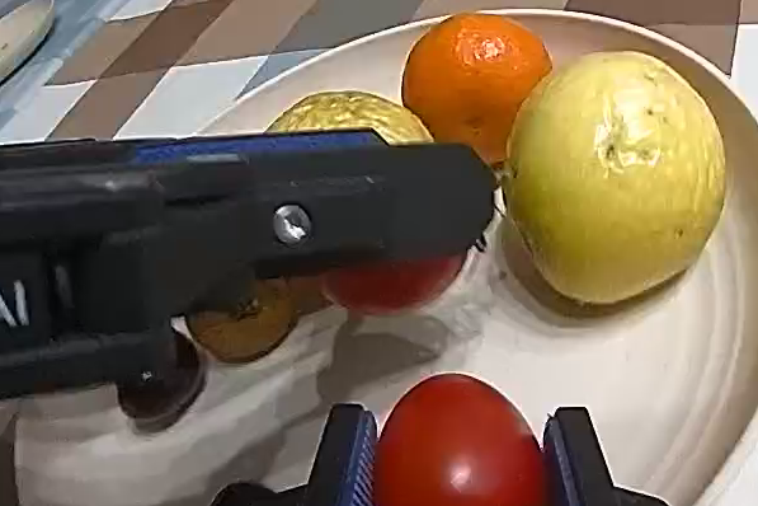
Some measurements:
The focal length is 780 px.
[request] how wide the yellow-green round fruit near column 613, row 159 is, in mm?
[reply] 46
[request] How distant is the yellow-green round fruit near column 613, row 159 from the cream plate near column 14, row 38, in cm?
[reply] 85.0
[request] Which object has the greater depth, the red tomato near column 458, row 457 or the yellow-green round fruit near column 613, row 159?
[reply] yellow-green round fruit
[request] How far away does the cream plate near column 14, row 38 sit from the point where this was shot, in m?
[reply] 0.767
